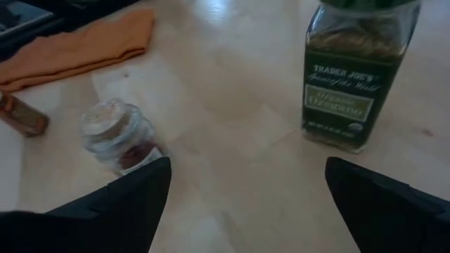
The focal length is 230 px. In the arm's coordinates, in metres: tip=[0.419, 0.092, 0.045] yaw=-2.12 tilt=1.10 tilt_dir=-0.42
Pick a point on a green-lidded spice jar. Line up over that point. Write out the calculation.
Green-lidded spice jar: pixel (358, 84)
Going straight down, the gripper lands at: (262, 206)
Offset right in the image: about 0.058 m
Offset up in the image: about 0.031 m
Image right, in the arm's axes = (cos(yaw), sin(yaw)) = (cos(-2.12), sin(-2.12)) = (-0.522, -0.853)
Image up, in the arm's axes = (-sin(yaw), cos(yaw)) = (0.853, -0.522)
Move = offset right * image right + offset up * image up = 0.058 * (-0.522, -0.853) + 0.031 * (0.853, -0.522) = (-0.004, -0.066) m
Target = tip + move = (0.419, 0.092) + (-0.004, -0.066) = (0.415, 0.026) m
Length of the move = sqrt((-0.004)^2 + (-0.066)^2) = 0.066 m
Already lined up (within 0.02 m)? 0.066 >= 0.02, so no
